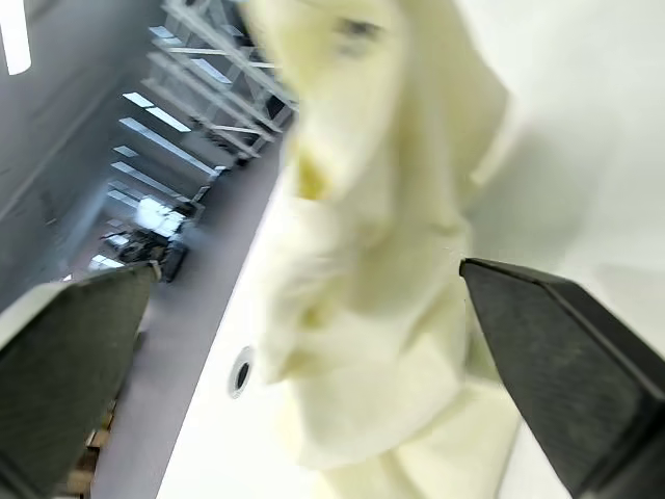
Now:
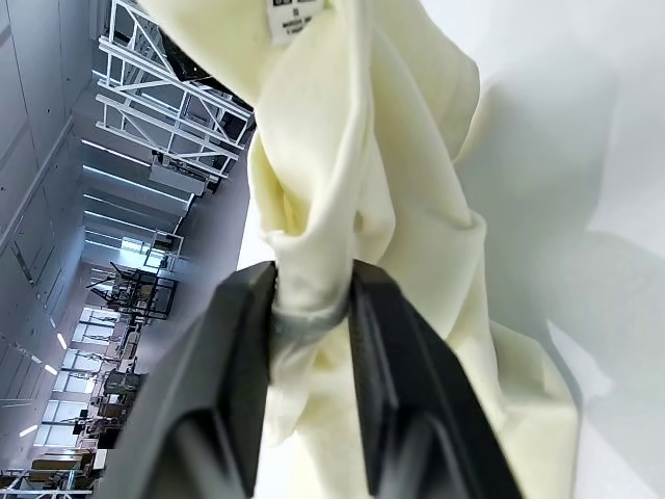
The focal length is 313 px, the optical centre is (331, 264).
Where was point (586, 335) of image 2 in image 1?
hidden
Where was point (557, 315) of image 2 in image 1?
hidden
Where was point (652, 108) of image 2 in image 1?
[641, 162]
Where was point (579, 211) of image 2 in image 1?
[562, 238]
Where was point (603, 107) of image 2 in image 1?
[603, 154]
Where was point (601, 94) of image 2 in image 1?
[604, 142]
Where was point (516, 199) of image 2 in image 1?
[515, 220]
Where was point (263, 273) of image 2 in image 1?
moved
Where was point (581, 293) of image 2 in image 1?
hidden
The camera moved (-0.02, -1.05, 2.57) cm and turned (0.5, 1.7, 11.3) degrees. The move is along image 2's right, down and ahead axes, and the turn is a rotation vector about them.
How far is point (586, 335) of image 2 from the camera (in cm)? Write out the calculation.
In image 1: hidden, so can't triangulate
Estimated depth ≈ 11.9 cm
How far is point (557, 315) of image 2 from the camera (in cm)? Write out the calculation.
In image 1: hidden, so can't triangulate
Estimated depth ≈ 12.9 cm
